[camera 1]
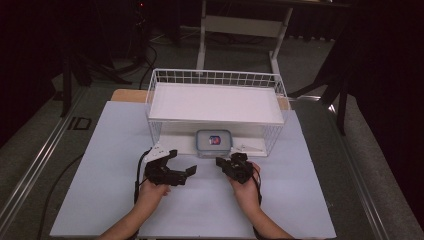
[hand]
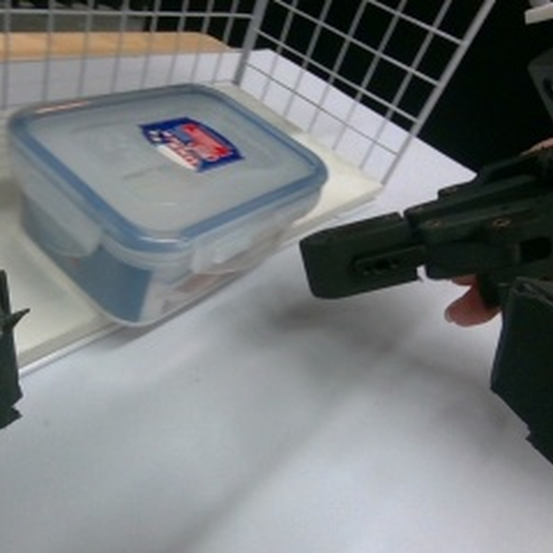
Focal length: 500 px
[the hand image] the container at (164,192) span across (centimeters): 13.1
